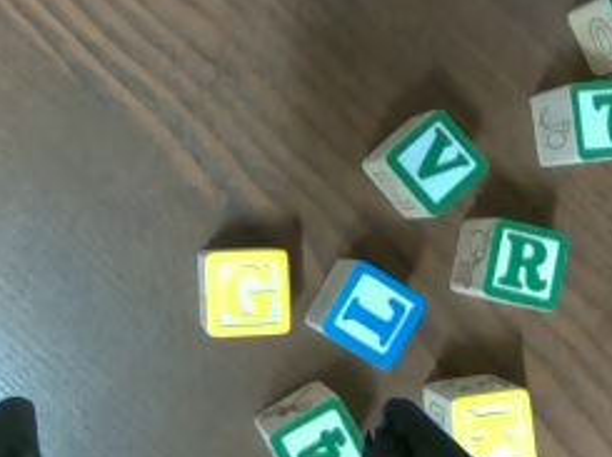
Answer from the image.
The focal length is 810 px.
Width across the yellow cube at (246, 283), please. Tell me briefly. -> Looks like 3.2 centimetres.
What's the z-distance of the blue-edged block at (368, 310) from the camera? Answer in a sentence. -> The camera is 29.4 centimetres from the blue-edged block at (368, 310).
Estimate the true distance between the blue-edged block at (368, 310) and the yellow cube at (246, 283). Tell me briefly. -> Estimated: 4.6 centimetres.
